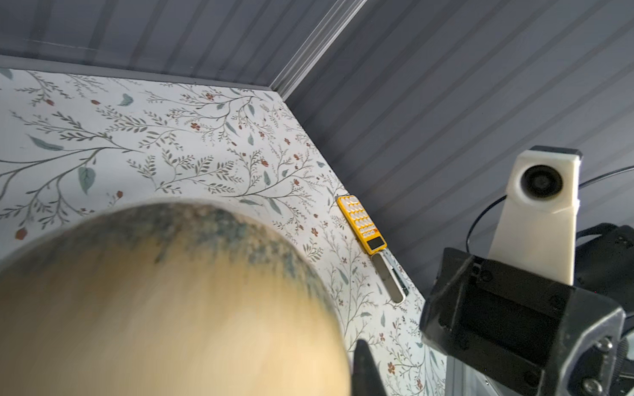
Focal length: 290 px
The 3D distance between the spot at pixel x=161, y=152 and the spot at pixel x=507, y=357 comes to 41.8 cm.
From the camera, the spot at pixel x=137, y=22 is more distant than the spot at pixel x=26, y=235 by 14.8 cm.
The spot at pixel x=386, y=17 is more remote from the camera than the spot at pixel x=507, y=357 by 45.4 cm.
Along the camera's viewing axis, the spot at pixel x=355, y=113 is 70.5 cm out.
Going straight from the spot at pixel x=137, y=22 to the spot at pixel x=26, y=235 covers 29.3 cm.
